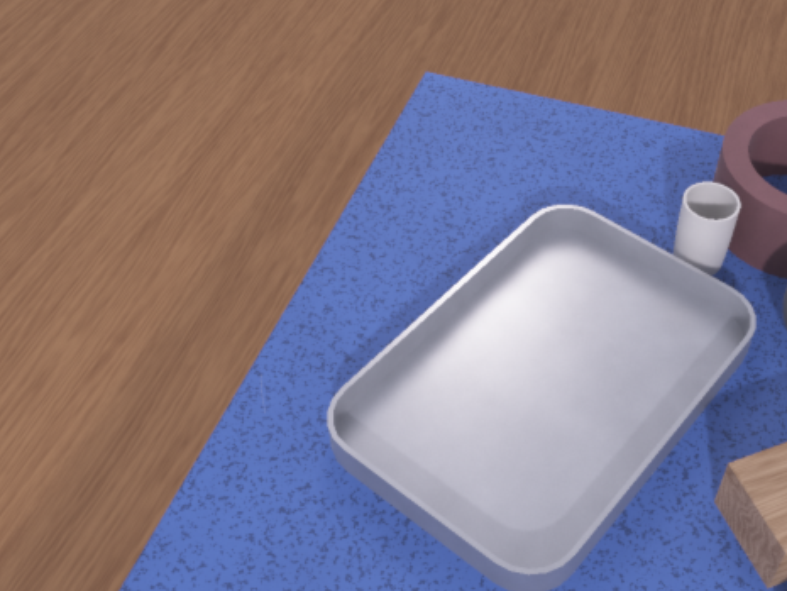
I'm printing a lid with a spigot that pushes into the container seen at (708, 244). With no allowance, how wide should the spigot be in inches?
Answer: 1.1 inches
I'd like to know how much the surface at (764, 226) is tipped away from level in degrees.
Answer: 90°
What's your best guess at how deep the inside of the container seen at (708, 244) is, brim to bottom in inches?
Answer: 1.7 inches
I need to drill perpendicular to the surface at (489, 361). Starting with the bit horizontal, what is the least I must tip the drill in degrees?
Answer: 90°
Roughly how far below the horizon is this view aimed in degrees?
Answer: 49°
